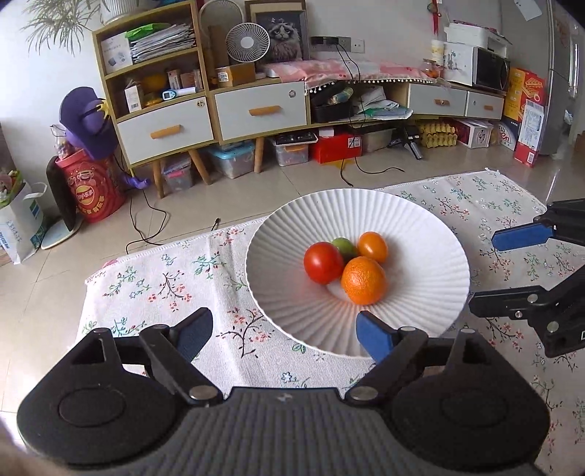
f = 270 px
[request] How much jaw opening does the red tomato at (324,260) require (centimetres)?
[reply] 3.4 centimetres
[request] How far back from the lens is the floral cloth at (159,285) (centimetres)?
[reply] 28.1 centimetres
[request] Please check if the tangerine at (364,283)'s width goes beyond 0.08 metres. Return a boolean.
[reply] false
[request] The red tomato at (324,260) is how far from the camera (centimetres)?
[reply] 22.8 centimetres
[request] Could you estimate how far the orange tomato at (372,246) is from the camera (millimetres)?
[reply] 249 millimetres
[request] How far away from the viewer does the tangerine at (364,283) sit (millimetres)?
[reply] 211 millimetres
